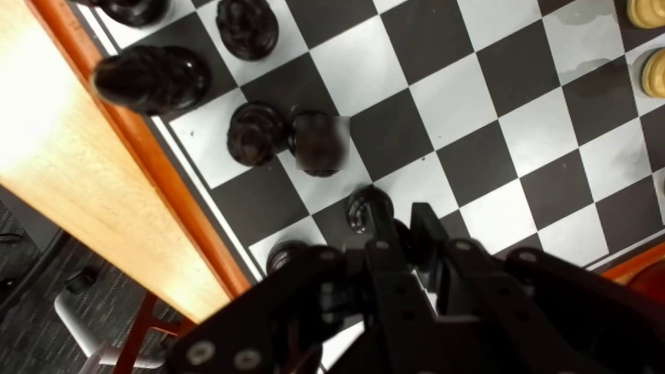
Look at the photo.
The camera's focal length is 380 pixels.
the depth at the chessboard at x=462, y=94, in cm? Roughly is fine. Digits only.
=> 21
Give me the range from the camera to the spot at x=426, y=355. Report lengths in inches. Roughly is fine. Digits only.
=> 3
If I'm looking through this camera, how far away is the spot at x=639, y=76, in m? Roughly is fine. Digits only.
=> 0.22
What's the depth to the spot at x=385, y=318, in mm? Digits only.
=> 86
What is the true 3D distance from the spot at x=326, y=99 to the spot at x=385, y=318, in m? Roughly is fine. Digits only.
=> 0.14
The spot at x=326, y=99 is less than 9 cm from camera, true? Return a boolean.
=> false
